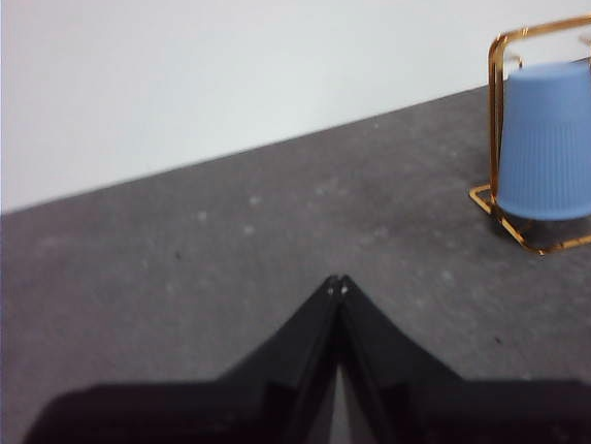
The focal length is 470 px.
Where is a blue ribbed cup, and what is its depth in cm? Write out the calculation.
Pixel: (551, 170)
Edge pixels: (551, 64), (551, 219)
Apparent span = 219 - 64 = 155 px
Physical span ≈ 11.7 cm
Distance from the camera = focal length × physical span / apparent span = 470 × 11.7 / 155 = 35.5 cm
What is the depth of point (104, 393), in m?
0.056
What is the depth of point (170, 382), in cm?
33.5
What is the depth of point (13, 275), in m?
0.503
